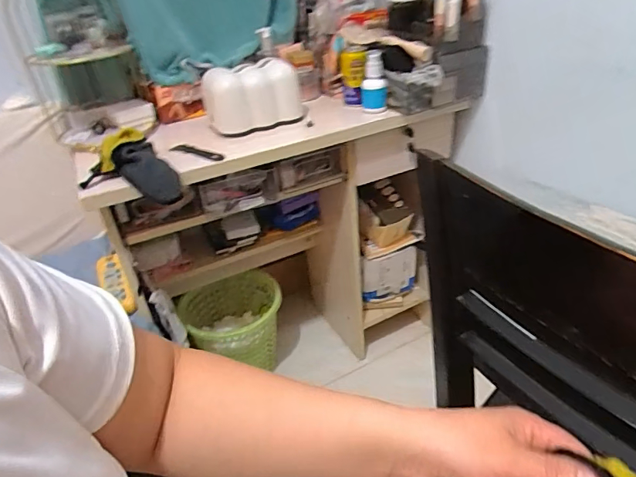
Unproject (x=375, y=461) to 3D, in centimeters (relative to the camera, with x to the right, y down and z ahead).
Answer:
(3.9, 15.0, 30.0)

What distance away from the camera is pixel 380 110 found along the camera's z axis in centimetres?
93.9

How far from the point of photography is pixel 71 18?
861 millimetres

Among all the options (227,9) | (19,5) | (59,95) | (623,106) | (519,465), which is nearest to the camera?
(519,465)

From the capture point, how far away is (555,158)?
88.9 cm

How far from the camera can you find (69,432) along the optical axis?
22.4 centimetres

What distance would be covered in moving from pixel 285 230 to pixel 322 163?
297 millimetres

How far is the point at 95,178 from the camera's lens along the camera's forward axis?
750mm

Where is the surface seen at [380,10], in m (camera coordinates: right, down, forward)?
(0.150, -0.542, 1.057)

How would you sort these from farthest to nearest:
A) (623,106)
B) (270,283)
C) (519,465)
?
(270,283)
(623,106)
(519,465)

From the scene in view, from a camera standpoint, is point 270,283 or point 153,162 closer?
point 153,162

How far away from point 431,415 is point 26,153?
94.3 centimetres

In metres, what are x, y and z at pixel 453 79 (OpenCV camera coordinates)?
(0.279, -0.326, 0.914)

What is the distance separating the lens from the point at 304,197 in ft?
3.772

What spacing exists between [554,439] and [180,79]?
0.948 metres

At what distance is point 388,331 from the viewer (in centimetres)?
145.3

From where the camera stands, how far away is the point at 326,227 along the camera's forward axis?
122.3 cm

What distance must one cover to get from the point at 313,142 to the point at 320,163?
0.072 m

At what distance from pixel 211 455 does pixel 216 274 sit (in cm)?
85.1

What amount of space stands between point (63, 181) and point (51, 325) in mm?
800

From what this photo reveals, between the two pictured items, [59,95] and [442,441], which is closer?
[442,441]

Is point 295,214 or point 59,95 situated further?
point 295,214

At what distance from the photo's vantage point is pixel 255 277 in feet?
4.077
